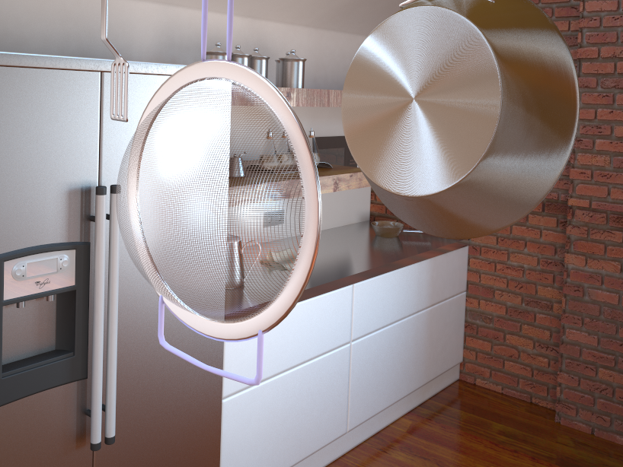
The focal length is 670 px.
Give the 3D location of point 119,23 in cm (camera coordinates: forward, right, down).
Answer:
(276, -82, -89)

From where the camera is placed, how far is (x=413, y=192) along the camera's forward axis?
0.45 meters

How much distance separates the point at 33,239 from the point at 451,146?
1693mm

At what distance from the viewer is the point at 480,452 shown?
3.42 m

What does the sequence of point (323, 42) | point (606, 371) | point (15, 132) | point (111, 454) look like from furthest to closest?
point (323, 42)
point (606, 371)
point (111, 454)
point (15, 132)

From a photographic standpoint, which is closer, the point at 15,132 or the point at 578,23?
the point at 15,132

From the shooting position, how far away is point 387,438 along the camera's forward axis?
3.51 metres

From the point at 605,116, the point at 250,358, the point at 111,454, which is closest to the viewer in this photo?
the point at 111,454

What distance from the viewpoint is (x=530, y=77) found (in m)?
0.41

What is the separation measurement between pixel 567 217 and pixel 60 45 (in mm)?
2598

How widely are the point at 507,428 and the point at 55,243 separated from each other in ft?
8.65

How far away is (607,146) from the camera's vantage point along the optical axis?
3.33 meters

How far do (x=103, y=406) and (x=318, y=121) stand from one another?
2.21 metres

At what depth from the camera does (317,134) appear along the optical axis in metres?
3.92

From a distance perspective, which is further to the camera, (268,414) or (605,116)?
(605,116)

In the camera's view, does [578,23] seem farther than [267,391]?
Yes

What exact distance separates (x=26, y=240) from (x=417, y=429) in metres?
2.40

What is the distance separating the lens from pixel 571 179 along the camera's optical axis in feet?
11.4

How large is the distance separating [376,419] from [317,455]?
1.54 feet

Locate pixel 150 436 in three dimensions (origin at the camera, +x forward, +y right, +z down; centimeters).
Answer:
(235, -53, 66)

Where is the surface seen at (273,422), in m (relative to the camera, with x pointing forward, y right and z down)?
(2.86, -0.16, 0.75)

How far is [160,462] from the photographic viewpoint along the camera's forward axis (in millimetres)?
2405

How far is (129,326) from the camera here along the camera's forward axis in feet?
7.20
